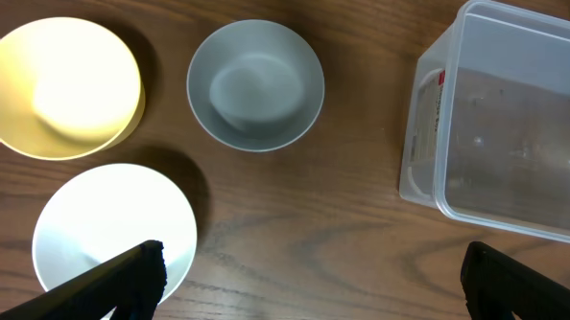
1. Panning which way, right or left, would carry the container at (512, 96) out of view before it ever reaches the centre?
left
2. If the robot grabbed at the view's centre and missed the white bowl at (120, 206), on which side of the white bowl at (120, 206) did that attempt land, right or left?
right
